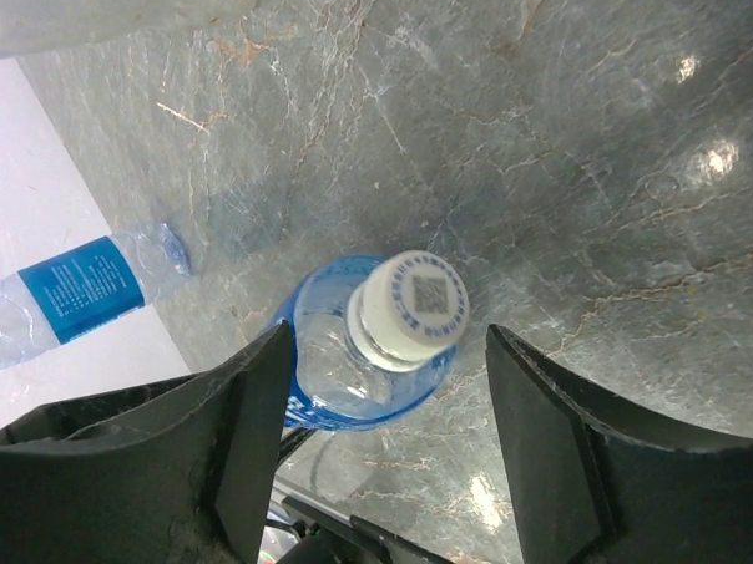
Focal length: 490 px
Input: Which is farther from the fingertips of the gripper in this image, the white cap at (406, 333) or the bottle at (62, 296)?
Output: the bottle
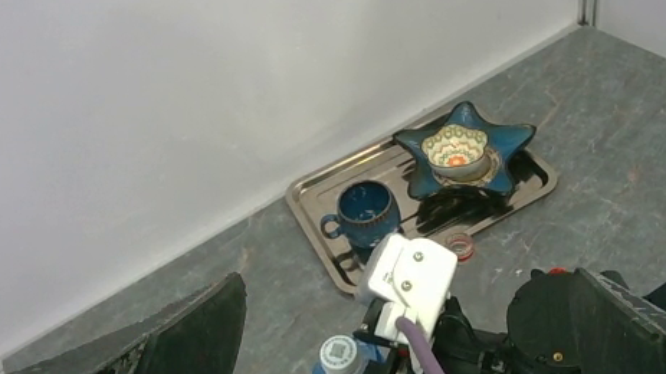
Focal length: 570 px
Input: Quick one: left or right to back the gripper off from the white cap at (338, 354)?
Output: right
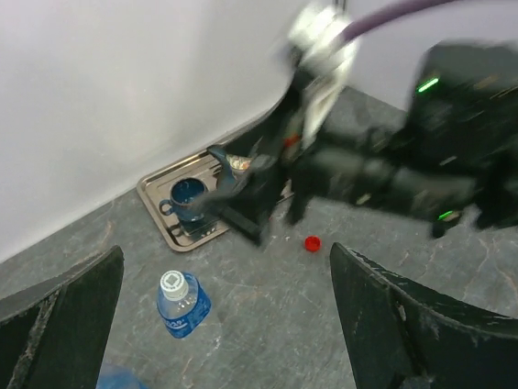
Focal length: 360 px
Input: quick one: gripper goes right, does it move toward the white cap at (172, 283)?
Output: nope
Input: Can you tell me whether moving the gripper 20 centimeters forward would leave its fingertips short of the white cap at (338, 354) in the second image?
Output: nope
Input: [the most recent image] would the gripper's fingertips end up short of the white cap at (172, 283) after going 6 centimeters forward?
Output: yep
